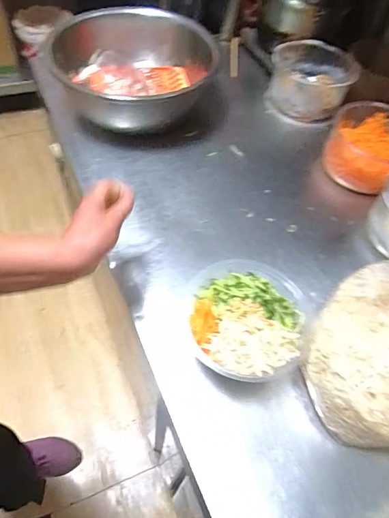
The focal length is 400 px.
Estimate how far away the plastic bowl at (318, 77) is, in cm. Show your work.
Edge pixels: (269, 80), (357, 79)
Actual span ≈ 19.9 cm
Span in pixels = sqrt((357 - 269)^2 + (80 - 79)^2) = 88 px
Depth = focal length * actual span / span in pixels = 400 * 19.9 / 88 = 90.5 cm
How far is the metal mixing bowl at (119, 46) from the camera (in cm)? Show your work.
Edge pixels: (43, 56), (219, 56)
Actual span ≈ 36.0 cm
Span in pixels = 219 - 43 = 176 px
Depth = focal length * actual span / span in pixels = 400 * 36.0 / 176 = 81.8 cm
